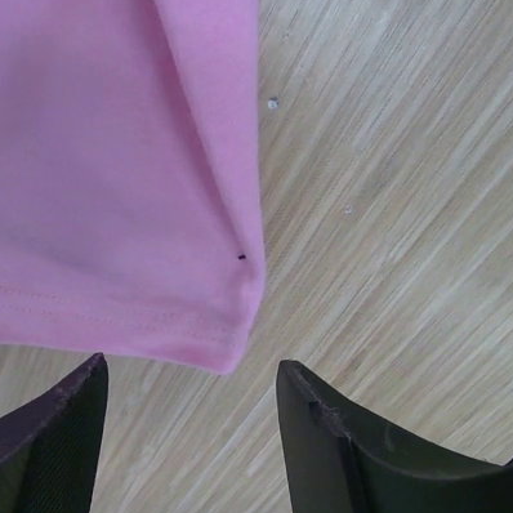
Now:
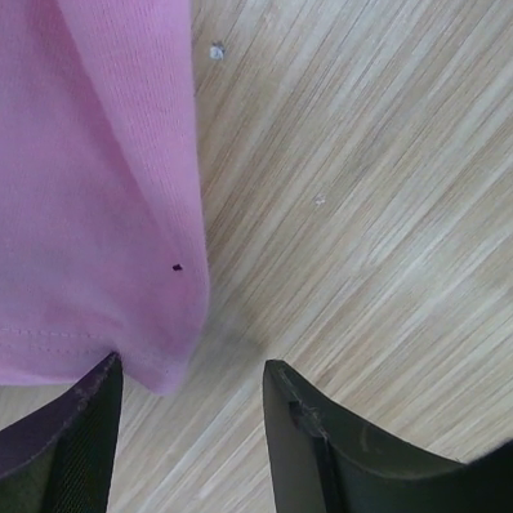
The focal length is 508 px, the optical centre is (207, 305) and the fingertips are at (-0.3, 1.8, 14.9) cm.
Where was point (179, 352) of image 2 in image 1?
[240, 330]
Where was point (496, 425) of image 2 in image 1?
out of view
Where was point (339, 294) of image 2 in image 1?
[365, 287]
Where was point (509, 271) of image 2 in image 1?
[507, 270]
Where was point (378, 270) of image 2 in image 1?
[396, 267]
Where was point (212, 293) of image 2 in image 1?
[266, 281]
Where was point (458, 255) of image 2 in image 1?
[461, 256]
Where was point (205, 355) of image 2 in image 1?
[257, 337]
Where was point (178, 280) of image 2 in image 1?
[241, 267]
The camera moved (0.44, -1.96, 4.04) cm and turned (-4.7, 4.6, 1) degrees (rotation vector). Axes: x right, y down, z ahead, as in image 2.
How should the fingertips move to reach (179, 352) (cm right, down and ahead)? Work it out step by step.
In image 1: (240, 330)
Lens distortion: small
Corrected for the turn = (240, 330) rotated by (4.7, -4.6, -1) degrees = (199, 288)
Shift in y = 288 - 352 = -64 px
Pixels from centre = 288 - 305 = -17 px
Depth = (focal length * move down - pixels from centre * move ahead) / shift = (508 * (-1.96) - (-17) * 4.04) / (-64) = (-995.68 - (-68.68)) / (-64) = -927 / (-64) = 14.5 cm
Right of the camera = (x - centre x) * depth / focal length = (179 - 207) * 14.5 / 508 = -0.8 cm
Down from the camera = (y - centre y) * depth / focal length = (352 - 305) * 14.5 / 508 = 1.3 cm
From the fingertips = (right, down, depth) - fingertips = (-0.8, 1.3, 14.5) - (-0.3, 1.8, 14.9) = (-0.5, -0.5, -0.4) cm
If I closed now, would that point be between the fingertips? yes
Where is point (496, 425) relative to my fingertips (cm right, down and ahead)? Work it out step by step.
In image 1: out of view, so can't triangulate
Depth by eye ~ 20.5 cm
Right of the camera = (x - centre x) * depth / focal length = (496 - 207) * 20.5 / 508 = 11.7 cm
Down from the camera = (y - centre y) * depth / focal length = (425 - 305) * 20.5 / 508 = 4.8 cm
From the fingertips = (right, down, depth) - fingertips = (11.7, 4.8, 20.5) - (-0.3, 1.8, 14.9) = (12.0, 3.0, 5.6) cm
If I closed now, would that point be between the fingertips? no
